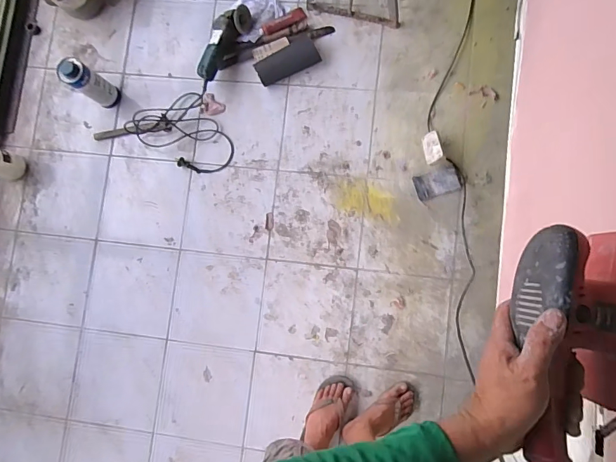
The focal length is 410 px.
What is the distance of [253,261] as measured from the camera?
1437mm

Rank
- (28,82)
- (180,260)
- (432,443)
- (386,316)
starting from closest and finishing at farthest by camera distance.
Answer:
(432,443)
(386,316)
(180,260)
(28,82)

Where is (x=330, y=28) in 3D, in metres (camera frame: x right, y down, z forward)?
(0.084, -0.729, 1.481)

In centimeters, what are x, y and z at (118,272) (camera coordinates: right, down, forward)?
(-68.4, 15.1, 152.8)

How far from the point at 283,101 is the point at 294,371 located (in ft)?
3.079

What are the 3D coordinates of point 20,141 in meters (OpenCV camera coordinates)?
(-1.095, -0.341, 1.626)

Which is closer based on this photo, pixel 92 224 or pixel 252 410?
pixel 252 410

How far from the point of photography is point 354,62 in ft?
4.784

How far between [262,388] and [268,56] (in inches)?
45.46

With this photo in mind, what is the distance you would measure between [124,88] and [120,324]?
0.876 meters

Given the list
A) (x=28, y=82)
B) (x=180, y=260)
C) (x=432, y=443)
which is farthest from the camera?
(x=28, y=82)

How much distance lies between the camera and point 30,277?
1637 millimetres

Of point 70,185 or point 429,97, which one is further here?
point 70,185

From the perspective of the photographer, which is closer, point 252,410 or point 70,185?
point 252,410

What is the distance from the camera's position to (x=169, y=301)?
4.891ft

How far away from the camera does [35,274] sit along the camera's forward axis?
5.345ft

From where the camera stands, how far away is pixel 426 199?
136.1 cm

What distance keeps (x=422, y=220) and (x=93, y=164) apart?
1.238 m

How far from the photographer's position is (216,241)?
146.6 centimetres

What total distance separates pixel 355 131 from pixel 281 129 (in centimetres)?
26.4

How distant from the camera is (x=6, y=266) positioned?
164.4 centimetres

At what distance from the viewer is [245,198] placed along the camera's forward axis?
57.89 inches

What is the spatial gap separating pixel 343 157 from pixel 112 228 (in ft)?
2.918
